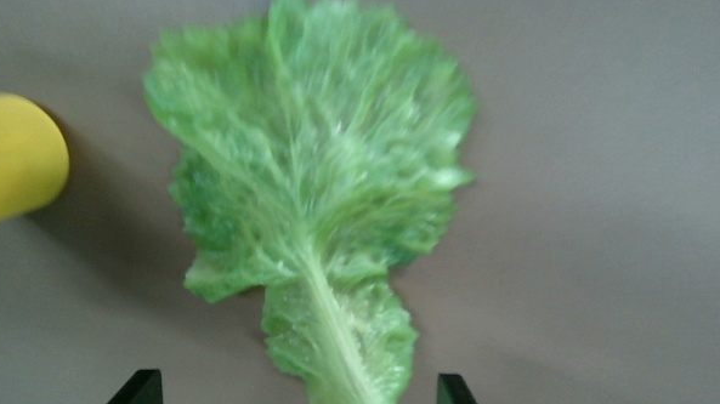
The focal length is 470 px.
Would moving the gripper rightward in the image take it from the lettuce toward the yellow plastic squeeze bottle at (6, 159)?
no

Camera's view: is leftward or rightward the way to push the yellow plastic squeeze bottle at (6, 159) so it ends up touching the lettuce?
rightward

